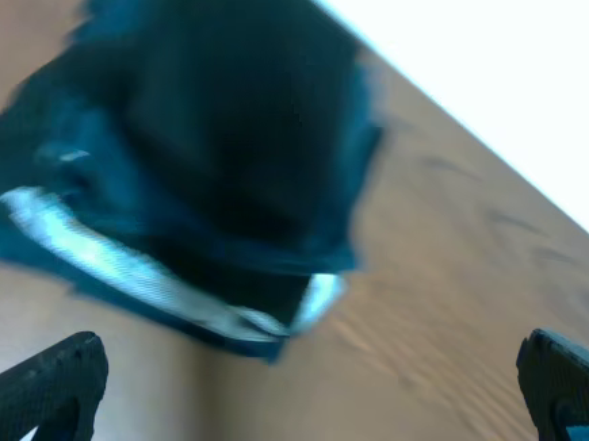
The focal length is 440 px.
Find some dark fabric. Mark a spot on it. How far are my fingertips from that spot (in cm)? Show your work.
Where the fingertips would meet: pixel (310, 353), depth ≈ 9.5 cm
Dark fabric: pixel (201, 89), depth ≈ 29.7 cm
Forward = object depth - fingertip depth = 29.7 - 9.5 = 20.2 cm
Right of the fingertips ≈ -7.6 cm
Down from the fingertips ≈ -10.7 cm
Total distance = sqrt(forward^2 + right^2 + down^2) = sqrt(20.2^2 + (-7.6)^2 + (-10.7)^2) = 24.1 cm
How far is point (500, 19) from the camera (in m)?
0.473
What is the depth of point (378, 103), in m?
0.550
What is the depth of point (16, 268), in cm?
33.3
